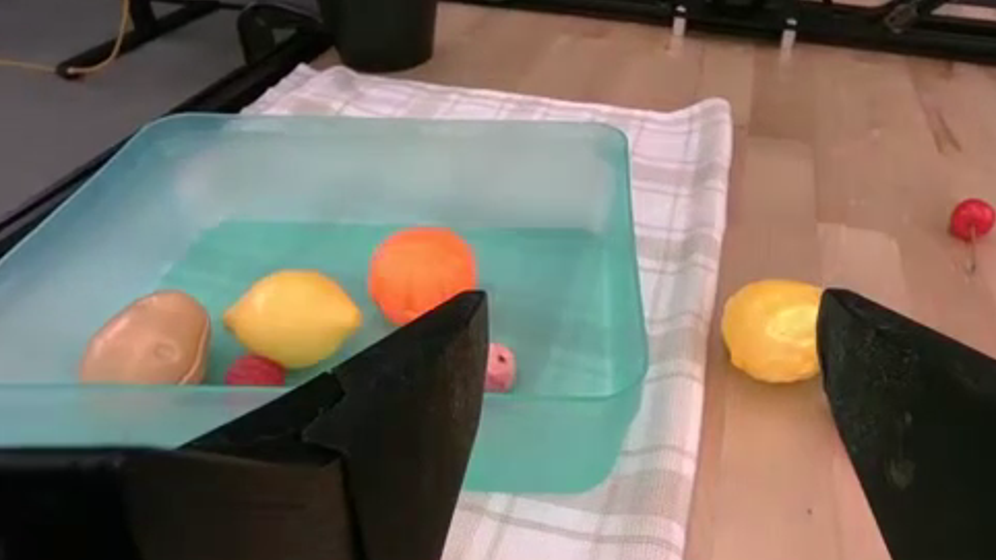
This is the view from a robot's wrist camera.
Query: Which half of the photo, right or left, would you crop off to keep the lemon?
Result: right
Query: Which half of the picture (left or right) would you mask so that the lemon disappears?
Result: left
